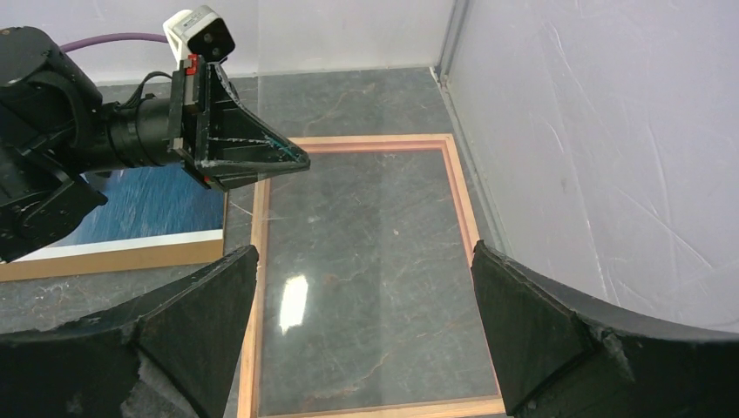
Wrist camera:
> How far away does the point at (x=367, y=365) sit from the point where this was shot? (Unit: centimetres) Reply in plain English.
The point at (x=367, y=365) lies at roughly 48.1 centimetres from the camera.
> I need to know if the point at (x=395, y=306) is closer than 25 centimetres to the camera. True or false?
False
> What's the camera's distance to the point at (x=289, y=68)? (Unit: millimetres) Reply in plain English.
The camera is separated from the point at (x=289, y=68) by 757 millimetres.
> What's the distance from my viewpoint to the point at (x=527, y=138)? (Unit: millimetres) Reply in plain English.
In camera coordinates, the point at (x=527, y=138) has a depth of 540 millimetres.
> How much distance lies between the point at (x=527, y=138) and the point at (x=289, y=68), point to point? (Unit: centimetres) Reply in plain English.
Measured point to point, the point at (x=527, y=138) and the point at (x=289, y=68) are 48.0 centimetres apart.
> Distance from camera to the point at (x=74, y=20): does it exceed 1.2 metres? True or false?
False
